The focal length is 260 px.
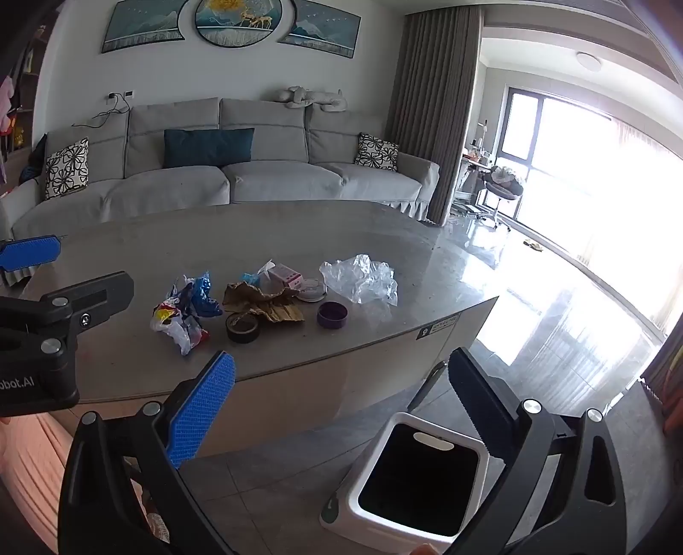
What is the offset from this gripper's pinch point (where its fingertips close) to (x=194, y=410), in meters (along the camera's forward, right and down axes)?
(-0.057, -0.052, 0.008)

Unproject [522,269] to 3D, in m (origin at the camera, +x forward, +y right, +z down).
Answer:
(1.895, 1.587, -0.101)

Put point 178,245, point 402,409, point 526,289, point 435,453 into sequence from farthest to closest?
point 526,289, point 402,409, point 178,245, point 435,453

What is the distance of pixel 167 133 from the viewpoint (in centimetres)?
122.9

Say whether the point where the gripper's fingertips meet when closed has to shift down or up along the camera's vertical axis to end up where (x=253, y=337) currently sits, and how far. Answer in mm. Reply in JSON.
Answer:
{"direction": "down", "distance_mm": 40}

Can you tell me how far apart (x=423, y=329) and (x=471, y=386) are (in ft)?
1.177

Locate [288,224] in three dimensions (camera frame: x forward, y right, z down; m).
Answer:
(0.695, -0.143, -0.154)

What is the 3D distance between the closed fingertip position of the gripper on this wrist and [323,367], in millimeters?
232

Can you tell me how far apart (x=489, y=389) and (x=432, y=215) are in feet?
8.149

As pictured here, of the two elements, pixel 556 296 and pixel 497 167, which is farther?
pixel 497 167

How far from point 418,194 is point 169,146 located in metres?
1.936

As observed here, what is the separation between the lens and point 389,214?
92.0cm

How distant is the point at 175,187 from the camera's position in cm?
110.7

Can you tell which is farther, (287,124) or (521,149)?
(521,149)

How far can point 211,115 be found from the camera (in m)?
1.497

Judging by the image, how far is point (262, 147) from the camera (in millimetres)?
1754

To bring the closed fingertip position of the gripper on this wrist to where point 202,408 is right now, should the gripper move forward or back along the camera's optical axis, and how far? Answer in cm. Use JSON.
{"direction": "back", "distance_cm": 5.2}

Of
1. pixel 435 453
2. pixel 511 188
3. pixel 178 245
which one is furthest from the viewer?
pixel 511 188

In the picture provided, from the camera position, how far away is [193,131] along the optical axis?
133.7cm

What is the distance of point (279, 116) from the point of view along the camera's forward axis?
1769 mm

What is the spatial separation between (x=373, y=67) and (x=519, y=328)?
2.709 meters

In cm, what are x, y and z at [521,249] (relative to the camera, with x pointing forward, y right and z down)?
(236.0, 196.1, -33.5)

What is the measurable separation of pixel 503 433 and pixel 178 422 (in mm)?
103

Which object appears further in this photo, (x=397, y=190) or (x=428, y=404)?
(x=397, y=190)

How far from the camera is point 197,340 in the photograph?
299 mm

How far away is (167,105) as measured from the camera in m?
1.275

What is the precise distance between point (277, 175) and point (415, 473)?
5.020 feet
